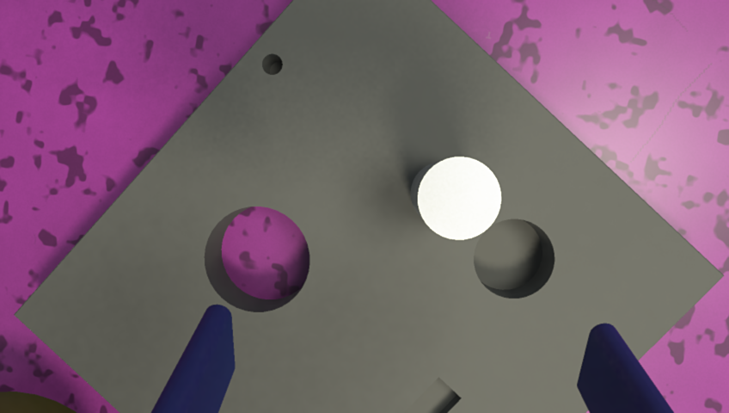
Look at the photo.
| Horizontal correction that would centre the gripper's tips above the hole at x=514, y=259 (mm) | 45 |
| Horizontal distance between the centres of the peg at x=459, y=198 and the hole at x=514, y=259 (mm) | 38 |
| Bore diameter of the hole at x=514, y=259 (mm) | 31 |
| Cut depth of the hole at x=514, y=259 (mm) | 16 |
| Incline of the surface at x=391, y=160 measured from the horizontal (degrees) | 0 |
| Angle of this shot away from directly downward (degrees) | 4 |
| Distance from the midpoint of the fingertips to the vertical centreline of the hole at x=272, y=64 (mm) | 95 |
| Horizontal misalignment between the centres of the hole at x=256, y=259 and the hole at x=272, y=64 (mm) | 76 |
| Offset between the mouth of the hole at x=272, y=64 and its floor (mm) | 14 |
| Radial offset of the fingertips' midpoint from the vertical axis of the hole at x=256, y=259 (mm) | 56 |
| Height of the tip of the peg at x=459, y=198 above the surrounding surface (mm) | 47 |
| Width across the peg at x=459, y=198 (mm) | 25 |
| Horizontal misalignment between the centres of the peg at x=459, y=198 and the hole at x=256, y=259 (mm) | 77 |
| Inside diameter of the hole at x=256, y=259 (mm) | 42 |
